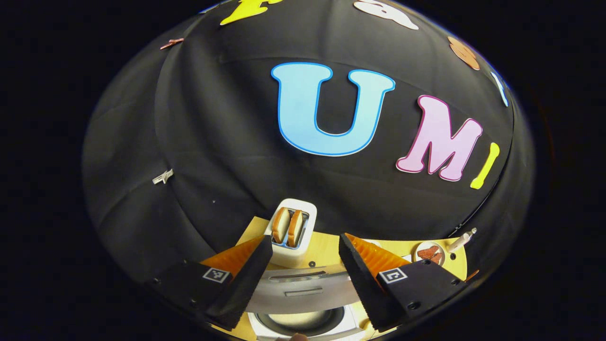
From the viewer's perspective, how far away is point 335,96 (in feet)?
1.149

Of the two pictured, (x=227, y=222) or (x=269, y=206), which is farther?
(x=227, y=222)

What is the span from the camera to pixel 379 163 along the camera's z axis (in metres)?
0.435

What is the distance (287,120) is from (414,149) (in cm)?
41.2

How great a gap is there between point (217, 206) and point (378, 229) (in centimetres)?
78.3

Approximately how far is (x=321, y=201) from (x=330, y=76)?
1.568ft

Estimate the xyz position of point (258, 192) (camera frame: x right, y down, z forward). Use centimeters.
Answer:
(-17.8, 8.4, 58.1)

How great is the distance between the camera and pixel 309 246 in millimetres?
531

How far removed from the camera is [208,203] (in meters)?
0.636

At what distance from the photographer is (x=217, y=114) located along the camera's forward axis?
41.2cm

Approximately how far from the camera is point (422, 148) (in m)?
0.372

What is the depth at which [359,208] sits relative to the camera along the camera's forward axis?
55.1 centimetres

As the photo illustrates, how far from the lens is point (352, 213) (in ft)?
1.872

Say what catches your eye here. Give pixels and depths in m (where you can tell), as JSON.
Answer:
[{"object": "inner pot", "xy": [303, 322]}, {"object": "white toaster", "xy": [291, 255], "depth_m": 0.353}, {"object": "raised lid", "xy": [298, 289]}]

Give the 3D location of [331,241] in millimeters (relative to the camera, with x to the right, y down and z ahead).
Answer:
(117, 311, 558)

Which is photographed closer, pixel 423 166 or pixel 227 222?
pixel 423 166

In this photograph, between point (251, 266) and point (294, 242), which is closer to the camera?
point (251, 266)

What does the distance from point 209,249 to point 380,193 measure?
0.992 meters
